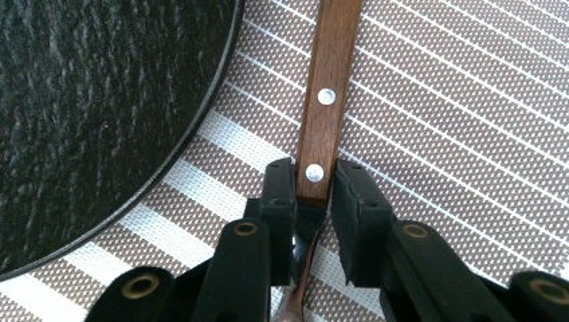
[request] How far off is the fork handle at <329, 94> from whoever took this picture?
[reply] approx. 3.5 inches
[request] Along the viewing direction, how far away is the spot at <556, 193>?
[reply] approx. 4.4 inches
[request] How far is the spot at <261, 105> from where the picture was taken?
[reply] approx. 4.6 inches
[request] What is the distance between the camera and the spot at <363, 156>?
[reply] approx. 4.5 inches
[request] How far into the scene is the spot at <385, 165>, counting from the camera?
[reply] approx. 4.5 inches
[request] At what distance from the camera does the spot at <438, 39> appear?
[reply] approx. 4.6 inches
